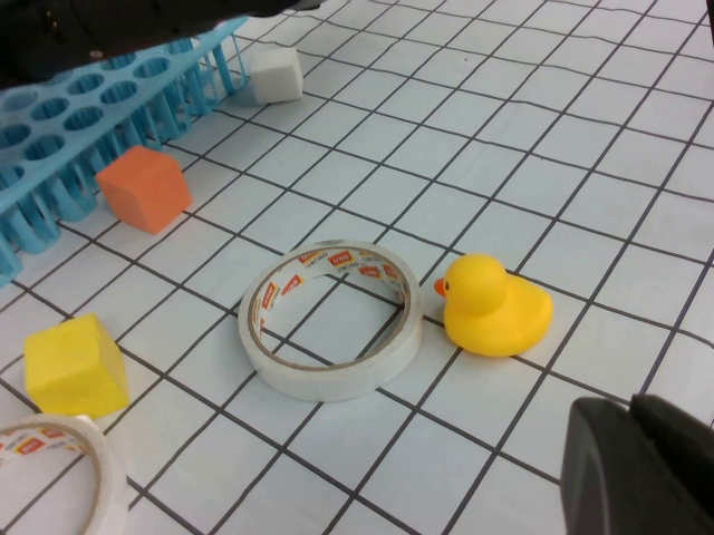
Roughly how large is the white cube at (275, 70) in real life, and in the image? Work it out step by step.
Actual size ≈ 3.7 cm
Edge pixels: (272, 50), (280, 101)
Size in the image = √((280 − 272)² + (101 − 50)²) = 52 px
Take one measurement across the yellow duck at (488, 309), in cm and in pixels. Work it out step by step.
Actual size ≈ 5.3 cm
Edge pixels: (440, 279), (538, 341)
Size in the image = √((538 − 440)² + (341 − 279)²) = 116 px
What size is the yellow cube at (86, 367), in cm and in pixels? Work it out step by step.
Actual size ≈ 5.0 cm
Edge pixels: (25, 386), (122, 356)
Size in the image = √((122 − 25)² + (386 − 356)²) = 102 px
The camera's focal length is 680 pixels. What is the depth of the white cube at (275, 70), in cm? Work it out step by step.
Distance from the camera = focal length × actual size ÷ size in the image = 680 × 3.7 ÷ 52 = 48.4 cm
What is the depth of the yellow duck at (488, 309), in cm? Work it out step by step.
Distance from the camera = focal length × actual size ÷ size in the image = 680 × 5.3 ÷ 116 = 31.1 cm
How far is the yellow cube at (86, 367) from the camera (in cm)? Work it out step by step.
Distance from the camera = focal length × actual size ÷ size in the image = 680 × 5.0 ÷ 102 = 33.3 cm
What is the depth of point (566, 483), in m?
0.116
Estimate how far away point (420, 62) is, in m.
0.533
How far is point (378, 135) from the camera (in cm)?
47.0
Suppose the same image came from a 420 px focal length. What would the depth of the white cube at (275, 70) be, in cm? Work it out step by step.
Distance from the camera = focal length × actual size ÷ size in the image = 420 × 3.7 ÷ 52 = 29.9 cm
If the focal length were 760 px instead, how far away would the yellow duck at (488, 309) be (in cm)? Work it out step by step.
Distance from the camera = focal length × actual size ÷ size in the image = 760 × 5.3 ÷ 116 = 34.7 cm
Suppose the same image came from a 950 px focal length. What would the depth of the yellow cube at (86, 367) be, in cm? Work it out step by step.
Distance from the camera = focal length × actual size ÷ size in the image = 950 × 5.0 ÷ 102 = 46.6 cm
